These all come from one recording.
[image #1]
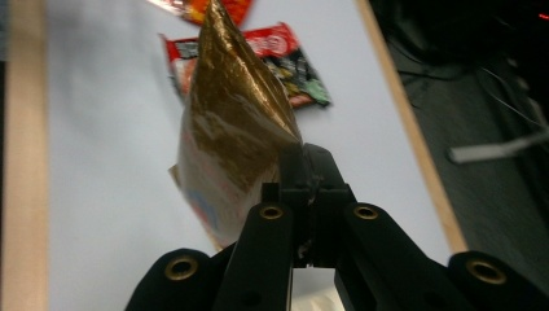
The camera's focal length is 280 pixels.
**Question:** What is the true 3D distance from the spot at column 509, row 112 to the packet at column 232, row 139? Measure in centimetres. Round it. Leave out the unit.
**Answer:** 211

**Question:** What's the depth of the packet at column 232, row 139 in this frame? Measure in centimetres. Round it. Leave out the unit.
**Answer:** 12

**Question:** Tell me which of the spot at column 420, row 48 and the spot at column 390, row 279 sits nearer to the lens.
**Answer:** spot at column 390, row 279

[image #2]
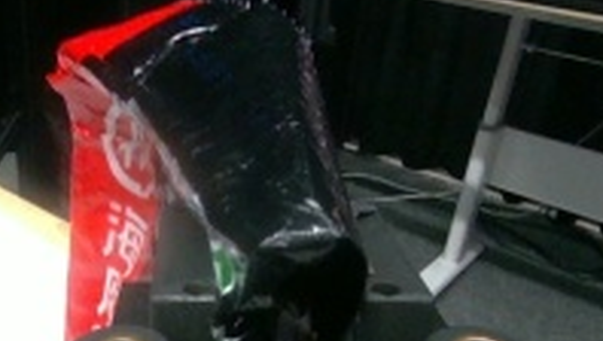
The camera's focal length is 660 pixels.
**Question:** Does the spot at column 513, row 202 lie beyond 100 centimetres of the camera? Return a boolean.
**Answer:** True

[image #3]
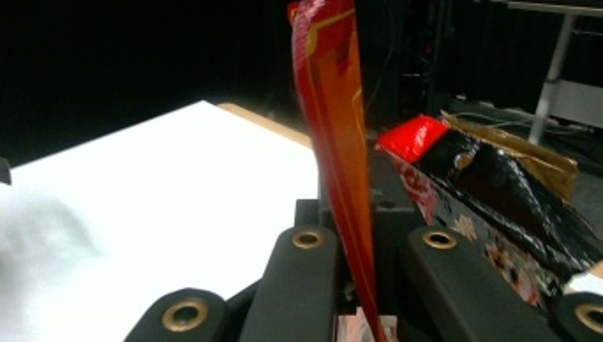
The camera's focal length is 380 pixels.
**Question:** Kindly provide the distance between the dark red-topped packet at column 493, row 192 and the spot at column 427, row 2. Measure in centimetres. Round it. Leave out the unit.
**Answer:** 210

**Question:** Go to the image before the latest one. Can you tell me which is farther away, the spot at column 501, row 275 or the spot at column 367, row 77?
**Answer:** spot at column 367, row 77

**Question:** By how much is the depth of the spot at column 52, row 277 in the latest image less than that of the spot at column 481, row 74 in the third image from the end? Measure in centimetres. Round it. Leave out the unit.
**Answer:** 127

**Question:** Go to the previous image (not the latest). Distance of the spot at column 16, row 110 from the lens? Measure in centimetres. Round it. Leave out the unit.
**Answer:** 162

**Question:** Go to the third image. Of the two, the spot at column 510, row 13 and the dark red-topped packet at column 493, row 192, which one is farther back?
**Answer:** spot at column 510, row 13

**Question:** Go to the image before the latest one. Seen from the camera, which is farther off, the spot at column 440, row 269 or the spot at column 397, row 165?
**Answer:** spot at column 397, row 165

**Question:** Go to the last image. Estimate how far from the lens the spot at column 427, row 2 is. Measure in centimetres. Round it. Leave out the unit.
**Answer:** 197

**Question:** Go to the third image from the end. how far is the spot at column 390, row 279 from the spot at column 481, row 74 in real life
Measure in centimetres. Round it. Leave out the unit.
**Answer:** 211

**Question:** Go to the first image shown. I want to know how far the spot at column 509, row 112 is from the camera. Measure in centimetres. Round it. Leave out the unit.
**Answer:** 166

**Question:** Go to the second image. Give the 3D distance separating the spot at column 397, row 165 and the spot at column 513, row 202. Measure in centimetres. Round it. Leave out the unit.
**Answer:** 38

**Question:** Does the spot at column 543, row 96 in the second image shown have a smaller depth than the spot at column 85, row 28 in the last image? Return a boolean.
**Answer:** False

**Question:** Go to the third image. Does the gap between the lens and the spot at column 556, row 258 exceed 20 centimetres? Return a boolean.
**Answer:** False

